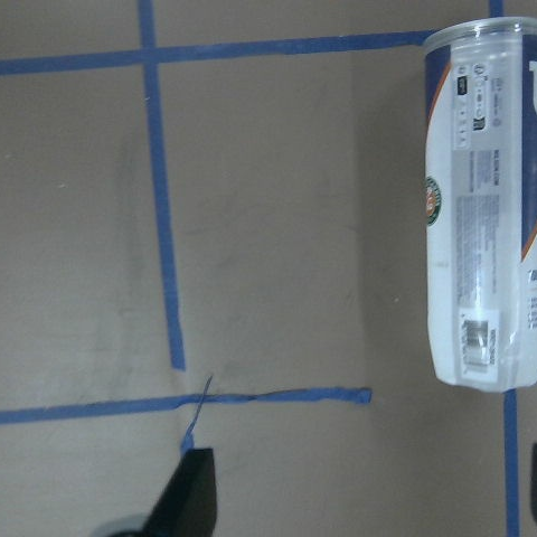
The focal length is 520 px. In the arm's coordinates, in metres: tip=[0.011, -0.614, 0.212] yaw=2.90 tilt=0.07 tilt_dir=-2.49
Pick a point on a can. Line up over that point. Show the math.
Can: at (489, 64)
Going straight down, the gripper lands at: (337, 338)
Offset right in the picture ~ 0.083 m
Offset up in the picture ~ 0.164 m
Picture right, in the arm's axes = (cos(yaw), sin(yaw)) = (cos(2.90), sin(2.90)) = (-0.971, 0.239)
Picture up, in the arm's axes = (-sin(yaw), cos(yaw)) = (-0.239, -0.971)
Move = offset right * picture right + offset up * picture up = 0.083 * (-0.971, 0.239) + 0.164 * (-0.239, -0.971) = (-0.120, -0.139) m
Goal = tip + move = (0.011, -0.614) + (-0.120, -0.139) = (-0.109, -0.753) m
Length of the move = sqrt((-0.120)**2 + (-0.139)**2) = 0.184 m
Lined up to begin with (within 0.02 m)? 0.184 >= 0.02, so no
